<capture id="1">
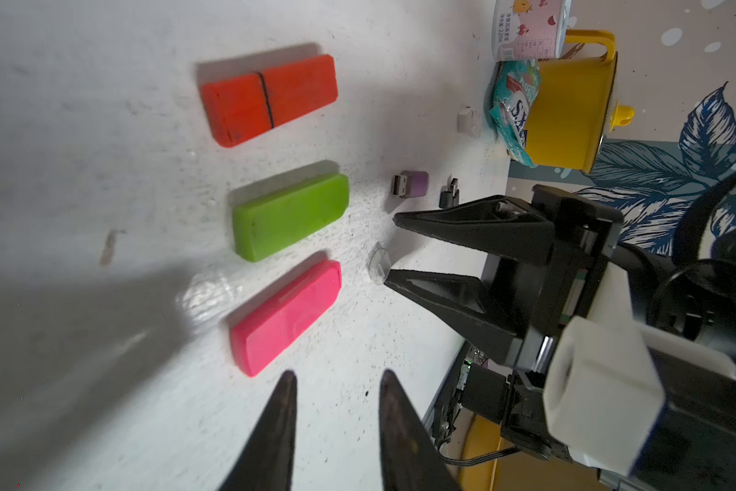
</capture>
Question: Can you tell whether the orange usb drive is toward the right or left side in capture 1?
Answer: left

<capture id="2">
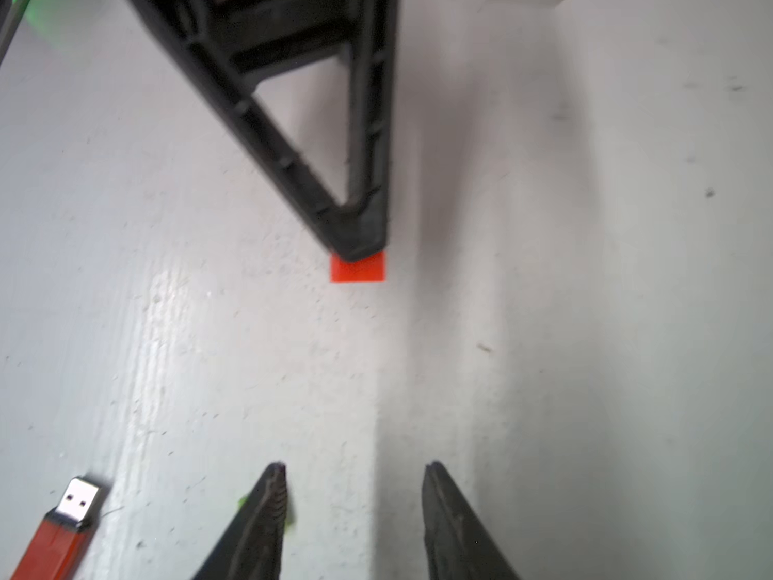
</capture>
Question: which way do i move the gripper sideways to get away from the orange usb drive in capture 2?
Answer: right

